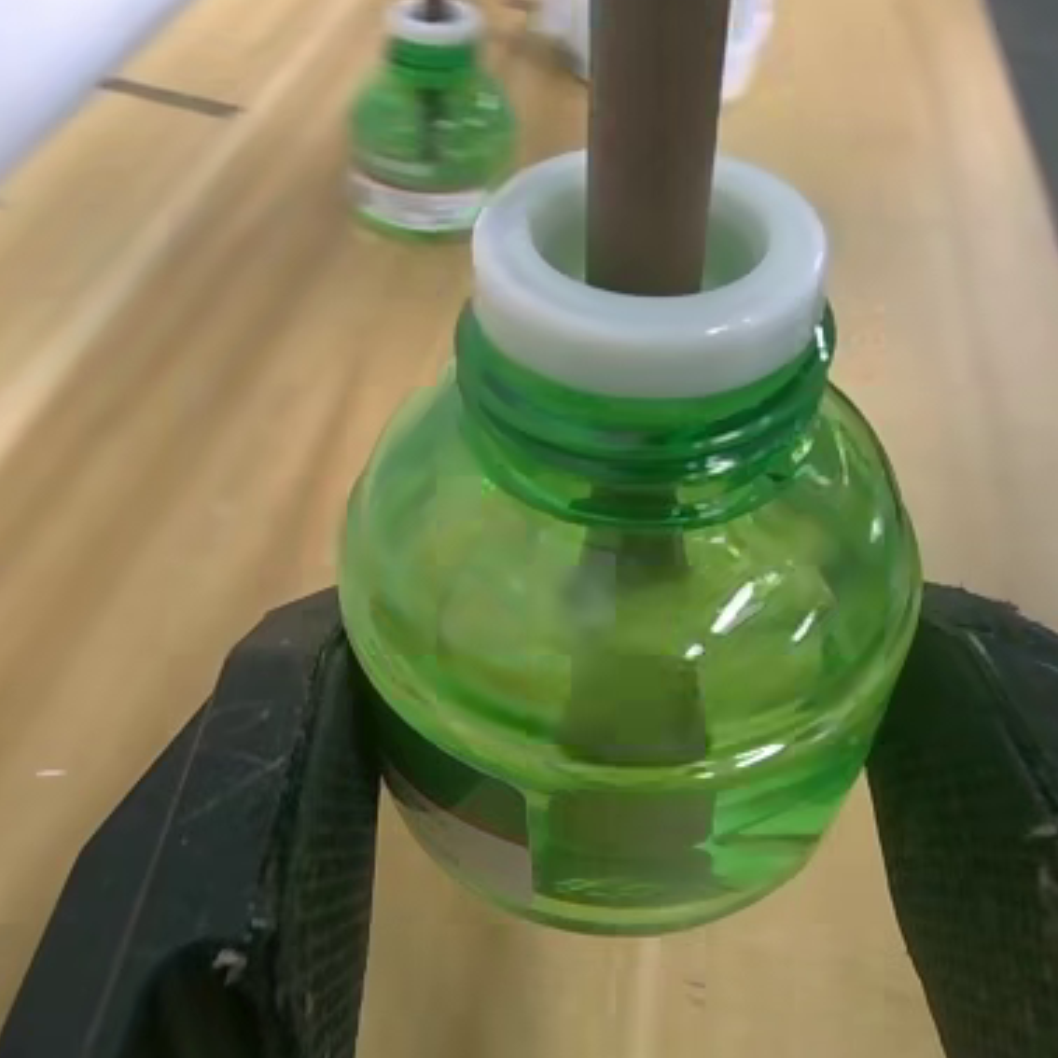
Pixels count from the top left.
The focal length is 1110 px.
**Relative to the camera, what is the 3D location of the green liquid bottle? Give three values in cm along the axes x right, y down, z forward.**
(-2.3, -9.9, 27.7)

